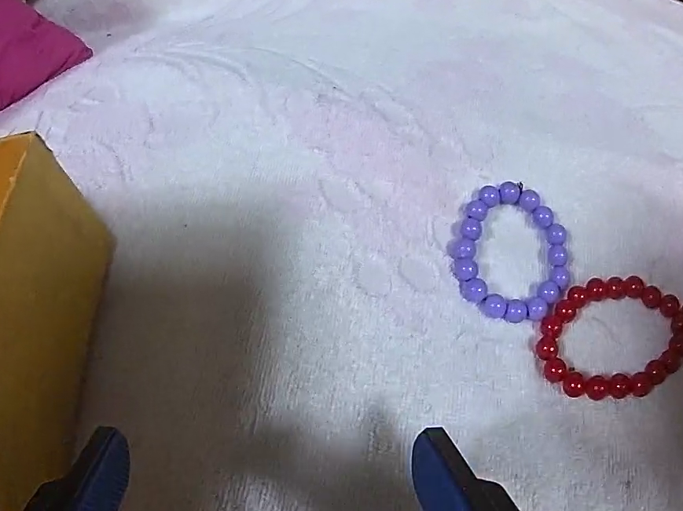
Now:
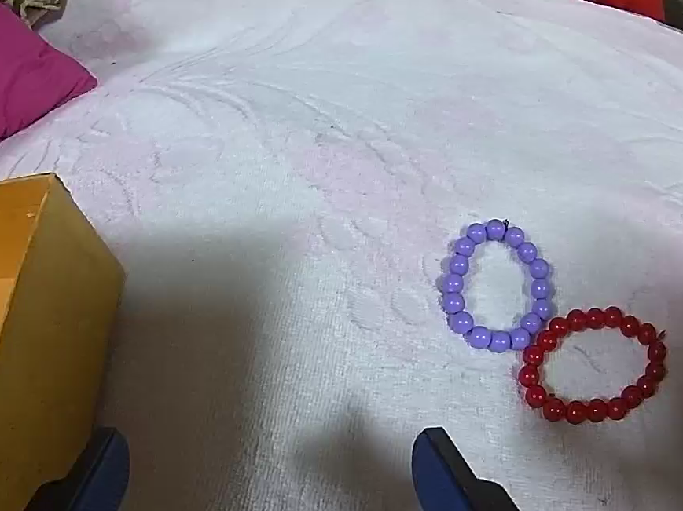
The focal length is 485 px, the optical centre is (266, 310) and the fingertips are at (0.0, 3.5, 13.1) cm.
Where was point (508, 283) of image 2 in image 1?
[523, 249]
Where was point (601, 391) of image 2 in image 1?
[623, 365]
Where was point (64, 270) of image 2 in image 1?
[44, 236]
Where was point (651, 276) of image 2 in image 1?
[670, 245]
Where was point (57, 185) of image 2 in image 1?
[38, 144]
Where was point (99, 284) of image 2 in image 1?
[84, 252]
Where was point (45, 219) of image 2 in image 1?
[23, 179]
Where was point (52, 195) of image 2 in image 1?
[31, 154]
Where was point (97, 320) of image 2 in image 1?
[81, 290]
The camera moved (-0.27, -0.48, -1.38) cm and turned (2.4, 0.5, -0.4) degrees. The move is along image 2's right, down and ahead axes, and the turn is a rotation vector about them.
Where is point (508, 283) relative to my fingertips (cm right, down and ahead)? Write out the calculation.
Same point in image 1: (523, 249)
Lens distortion: too large to triangulate
Depth ≈ 19.1 cm
Right of the camera ≈ 10.5 cm
Down from the camera ≈ -1.2 cm
Offset = (right, down, depth) − fingertips = (10.5, -1.2, 19.1) − (0.0, 3.5, 13.1) = (10.5, -4.7, 6.0) cm
Is that point where the fingertips would close? no
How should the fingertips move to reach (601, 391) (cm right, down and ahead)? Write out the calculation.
Same point in image 1: (623, 365)
Lens distortion: too large to triangulate
Depth ≈ 15.7 cm
Right of the camera ≈ 13.3 cm
Down from the camera ≈ 3.2 cm
Offset = (right, down, depth) − fingertips = (13.3, 3.2, 15.7) − (0.0, 3.5, 13.1) = (13.3, -0.3, 2.6) cm
Is that point where the fingertips would close? no
